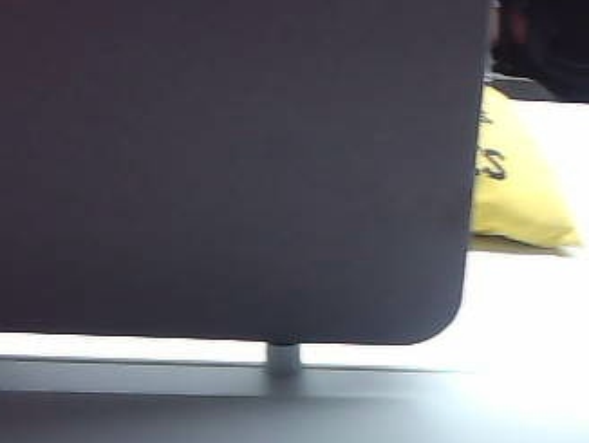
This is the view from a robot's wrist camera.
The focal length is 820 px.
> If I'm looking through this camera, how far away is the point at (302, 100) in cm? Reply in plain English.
Roughly 41.4 centimeters.
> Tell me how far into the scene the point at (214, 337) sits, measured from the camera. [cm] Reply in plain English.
The depth is 47.2 centimeters.
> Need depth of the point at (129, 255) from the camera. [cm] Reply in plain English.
45.5 centimeters from the camera.
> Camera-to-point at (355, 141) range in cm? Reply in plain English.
That's 42.0 centimeters.
